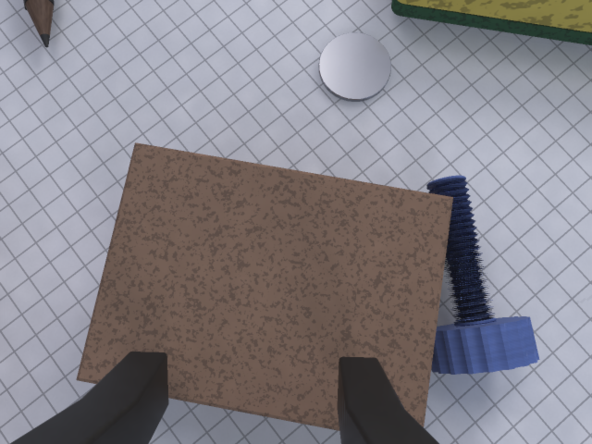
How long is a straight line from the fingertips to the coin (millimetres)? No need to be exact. 113mm.
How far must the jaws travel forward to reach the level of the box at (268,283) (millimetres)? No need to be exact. 15mm.
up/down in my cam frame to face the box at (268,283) Up.
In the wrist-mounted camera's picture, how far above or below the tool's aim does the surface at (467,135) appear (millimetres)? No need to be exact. Up by 49mm.
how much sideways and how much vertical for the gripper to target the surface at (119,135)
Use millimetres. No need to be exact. Left by 52mm and up by 49mm.
